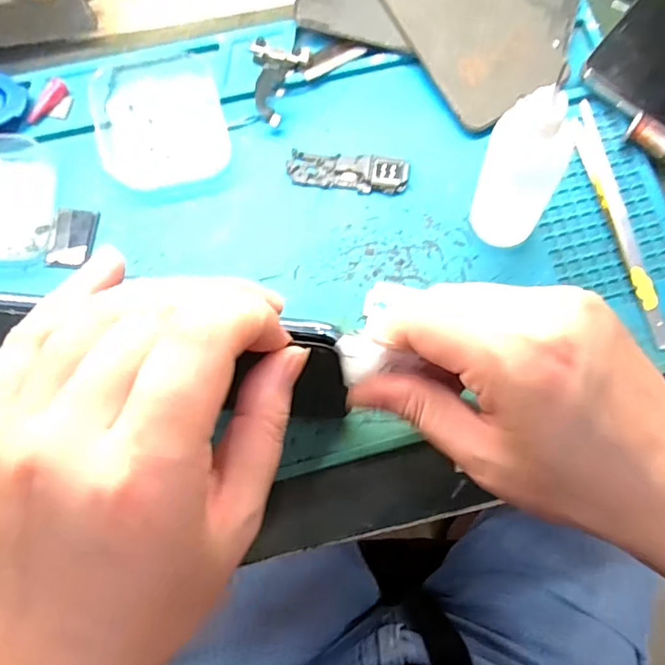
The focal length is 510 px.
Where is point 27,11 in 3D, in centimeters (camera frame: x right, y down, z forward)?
(-15.7, -16.6, 31.7)

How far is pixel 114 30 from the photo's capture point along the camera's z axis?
337 mm

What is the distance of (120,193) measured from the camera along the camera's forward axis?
0.961 ft

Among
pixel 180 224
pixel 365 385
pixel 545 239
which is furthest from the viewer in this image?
pixel 180 224

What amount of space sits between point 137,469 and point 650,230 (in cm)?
26.6

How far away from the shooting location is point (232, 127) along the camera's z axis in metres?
0.296

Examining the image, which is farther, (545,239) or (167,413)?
(545,239)

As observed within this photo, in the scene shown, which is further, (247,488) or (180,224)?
(180,224)

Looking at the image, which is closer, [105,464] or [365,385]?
[105,464]

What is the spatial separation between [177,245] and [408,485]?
17.2 centimetres

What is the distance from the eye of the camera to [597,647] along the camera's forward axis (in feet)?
1.241

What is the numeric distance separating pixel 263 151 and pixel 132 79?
0.269 ft

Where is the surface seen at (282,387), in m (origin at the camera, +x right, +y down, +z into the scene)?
(-0.016, 0.020, 0.175)

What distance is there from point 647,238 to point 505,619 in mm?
350

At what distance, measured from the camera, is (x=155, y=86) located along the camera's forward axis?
30.7 centimetres

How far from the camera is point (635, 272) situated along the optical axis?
0.246 metres

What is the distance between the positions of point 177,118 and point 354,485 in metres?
0.216

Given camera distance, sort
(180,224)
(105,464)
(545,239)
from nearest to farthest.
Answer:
(105,464), (545,239), (180,224)

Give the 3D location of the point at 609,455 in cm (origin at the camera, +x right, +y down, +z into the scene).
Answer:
(8.4, 3.7, 14.0)

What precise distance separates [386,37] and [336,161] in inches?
2.97

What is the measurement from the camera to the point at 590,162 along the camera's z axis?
0.269m

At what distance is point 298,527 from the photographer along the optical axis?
9.12 inches

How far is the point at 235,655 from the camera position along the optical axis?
389 mm
